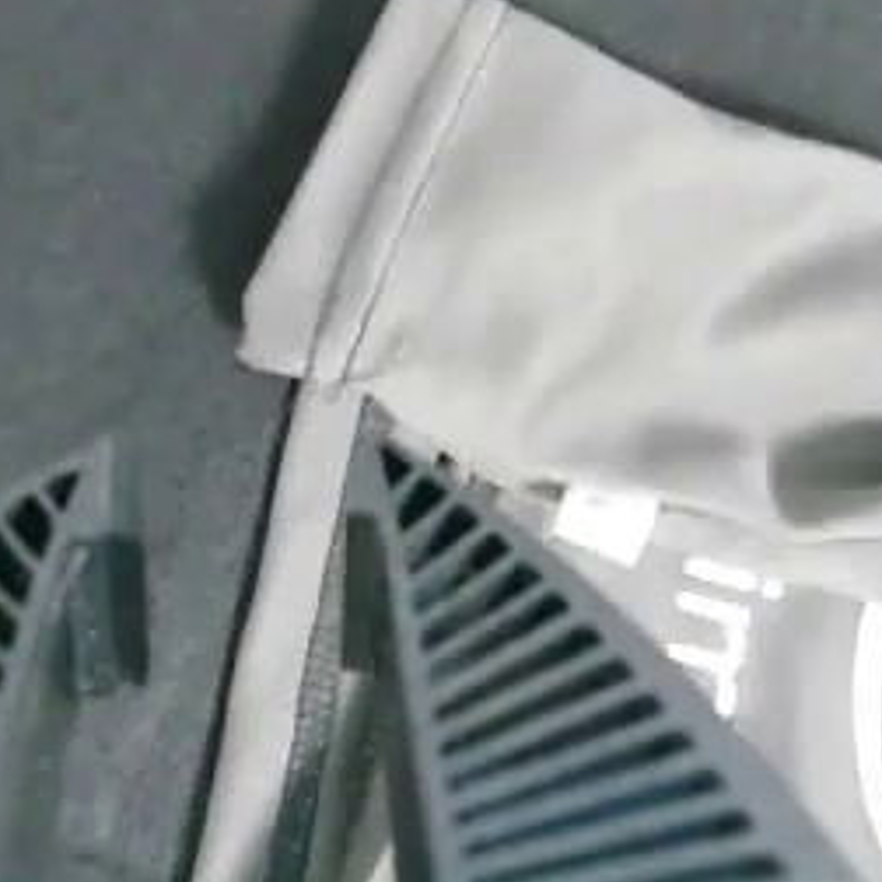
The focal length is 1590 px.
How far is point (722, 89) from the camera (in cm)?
30.4
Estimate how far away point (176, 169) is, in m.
0.300
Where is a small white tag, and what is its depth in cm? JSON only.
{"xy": [610, 523], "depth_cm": 28.9}
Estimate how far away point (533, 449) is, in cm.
28.2
